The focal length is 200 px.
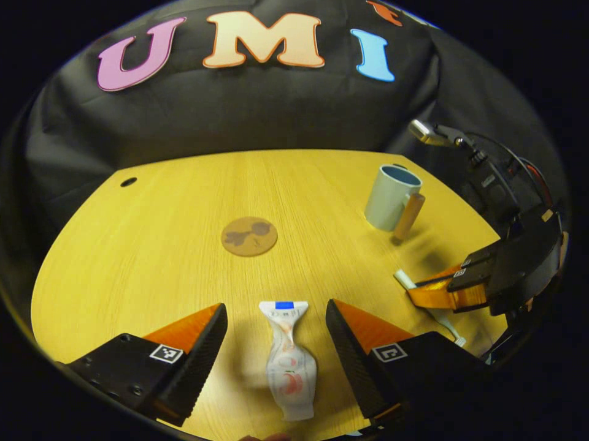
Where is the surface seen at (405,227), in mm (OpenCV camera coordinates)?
(170, 11, 264)

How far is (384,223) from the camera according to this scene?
1.033ft

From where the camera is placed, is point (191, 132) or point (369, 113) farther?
point (369, 113)

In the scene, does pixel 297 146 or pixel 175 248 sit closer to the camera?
pixel 175 248

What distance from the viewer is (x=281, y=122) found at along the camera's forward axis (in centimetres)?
53.0

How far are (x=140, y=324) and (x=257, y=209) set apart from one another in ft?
0.92

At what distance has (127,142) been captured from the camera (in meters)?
0.40

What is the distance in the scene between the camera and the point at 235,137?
530 millimetres

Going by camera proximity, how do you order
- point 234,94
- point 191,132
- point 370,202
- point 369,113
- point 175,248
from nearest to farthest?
point 175,248 → point 370,202 → point 234,94 → point 191,132 → point 369,113

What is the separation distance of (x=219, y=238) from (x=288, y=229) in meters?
0.11

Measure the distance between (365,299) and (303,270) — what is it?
0.294ft

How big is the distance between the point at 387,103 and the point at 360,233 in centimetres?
60.5

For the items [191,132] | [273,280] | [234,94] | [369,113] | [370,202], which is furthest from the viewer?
[369,113]

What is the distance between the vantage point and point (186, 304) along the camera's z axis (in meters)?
0.18

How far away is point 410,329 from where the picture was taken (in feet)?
0.56

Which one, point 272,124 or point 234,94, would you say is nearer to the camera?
point 234,94

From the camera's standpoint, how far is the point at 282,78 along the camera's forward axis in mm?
424

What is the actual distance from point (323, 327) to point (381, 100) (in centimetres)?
76.1

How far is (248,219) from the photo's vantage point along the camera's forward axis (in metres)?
0.32

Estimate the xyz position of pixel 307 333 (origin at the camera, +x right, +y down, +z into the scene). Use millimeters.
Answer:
(17, 133, 173)

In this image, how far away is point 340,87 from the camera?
475 millimetres

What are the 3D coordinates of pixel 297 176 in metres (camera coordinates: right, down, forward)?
(0.008, -0.119, 0.458)

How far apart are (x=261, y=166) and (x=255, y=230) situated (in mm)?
269
